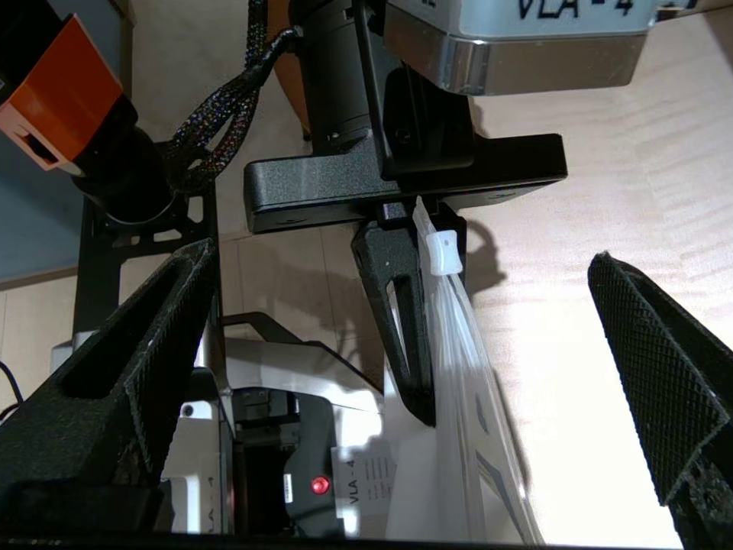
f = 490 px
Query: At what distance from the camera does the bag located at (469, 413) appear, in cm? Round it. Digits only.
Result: 14
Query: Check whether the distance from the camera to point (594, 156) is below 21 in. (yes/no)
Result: Yes.
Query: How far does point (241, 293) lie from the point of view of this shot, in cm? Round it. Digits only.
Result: 119
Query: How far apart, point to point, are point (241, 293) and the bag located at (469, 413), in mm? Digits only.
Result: 1101
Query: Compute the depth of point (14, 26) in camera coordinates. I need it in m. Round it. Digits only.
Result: 0.32
